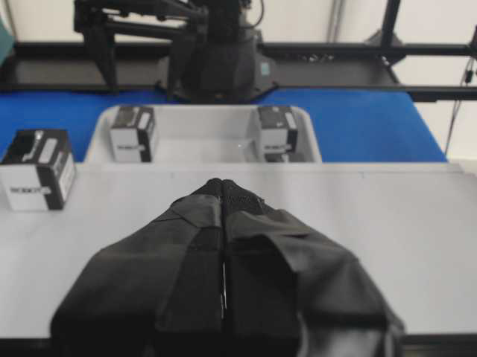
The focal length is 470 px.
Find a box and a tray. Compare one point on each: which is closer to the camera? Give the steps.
Box: pixel (37, 169), depth ≈ 40.4 cm
Tray: pixel (202, 127), depth ≈ 66.4 cm
Compare the depths: 40.4 < 66.4
Closer to the camera: box
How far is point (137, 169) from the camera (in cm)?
49.1
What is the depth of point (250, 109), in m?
0.662
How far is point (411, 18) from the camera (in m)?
1.534
